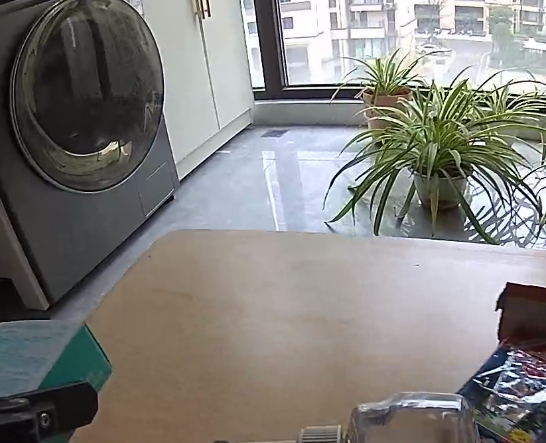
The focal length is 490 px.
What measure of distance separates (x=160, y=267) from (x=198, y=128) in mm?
1234

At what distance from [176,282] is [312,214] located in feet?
2.93

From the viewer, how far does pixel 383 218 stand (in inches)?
46.88

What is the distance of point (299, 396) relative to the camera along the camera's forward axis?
29.5 centimetres

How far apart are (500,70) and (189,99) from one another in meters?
1.08

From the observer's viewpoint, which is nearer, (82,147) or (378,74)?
(82,147)

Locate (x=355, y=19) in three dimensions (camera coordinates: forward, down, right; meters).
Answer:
(1.747, -0.776, 0.279)

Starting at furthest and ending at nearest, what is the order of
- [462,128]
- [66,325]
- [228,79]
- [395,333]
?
[228,79] > [462,128] > [395,333] > [66,325]

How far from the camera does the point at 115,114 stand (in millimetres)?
1179

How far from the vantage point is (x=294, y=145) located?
5.797 feet

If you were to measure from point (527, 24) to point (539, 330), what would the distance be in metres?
1.61

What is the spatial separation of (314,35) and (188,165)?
72.7cm

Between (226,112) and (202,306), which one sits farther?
(226,112)

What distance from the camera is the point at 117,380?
338 mm

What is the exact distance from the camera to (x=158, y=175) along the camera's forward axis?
139.7 cm

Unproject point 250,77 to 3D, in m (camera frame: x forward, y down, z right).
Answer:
(1.933, -0.580, -0.102)

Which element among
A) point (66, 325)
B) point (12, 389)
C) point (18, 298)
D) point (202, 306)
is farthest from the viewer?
point (18, 298)

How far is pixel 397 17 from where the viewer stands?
5.500ft

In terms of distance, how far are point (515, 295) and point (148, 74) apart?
3.808ft

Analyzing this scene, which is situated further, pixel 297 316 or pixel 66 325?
pixel 297 316

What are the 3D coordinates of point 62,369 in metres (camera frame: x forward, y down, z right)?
(0.187, 0.056, -0.089)

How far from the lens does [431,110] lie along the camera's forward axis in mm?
1067

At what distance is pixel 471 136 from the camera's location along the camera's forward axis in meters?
1.08
